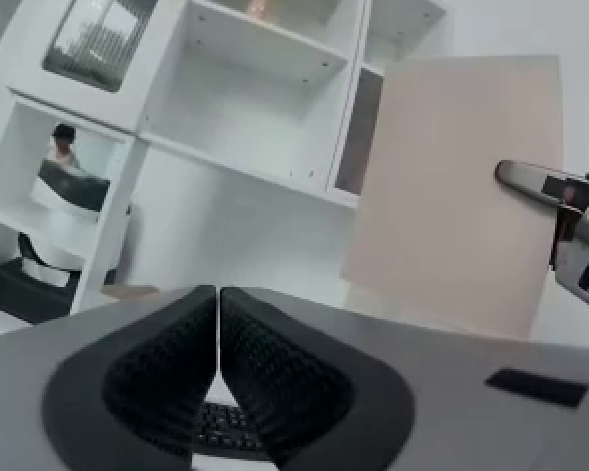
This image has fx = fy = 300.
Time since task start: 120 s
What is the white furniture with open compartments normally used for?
Storing or displaying things

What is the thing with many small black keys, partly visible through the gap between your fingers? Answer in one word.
Keyboard

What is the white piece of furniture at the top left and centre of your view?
A shelving unit

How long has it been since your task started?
120 seconds

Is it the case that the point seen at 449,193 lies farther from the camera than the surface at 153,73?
No.

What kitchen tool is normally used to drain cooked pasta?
A colander

